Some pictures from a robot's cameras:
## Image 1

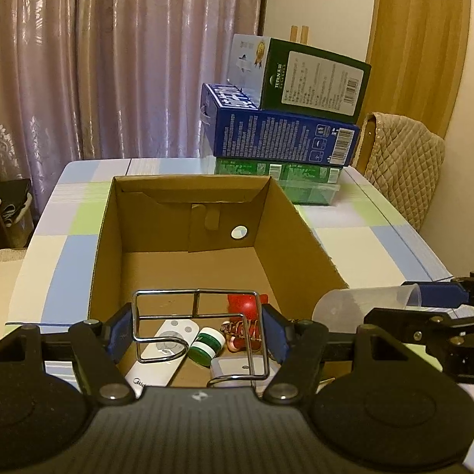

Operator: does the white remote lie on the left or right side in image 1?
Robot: Left
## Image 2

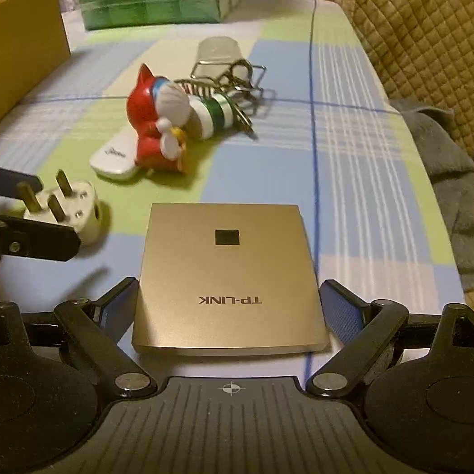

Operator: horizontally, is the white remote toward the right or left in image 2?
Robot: Left
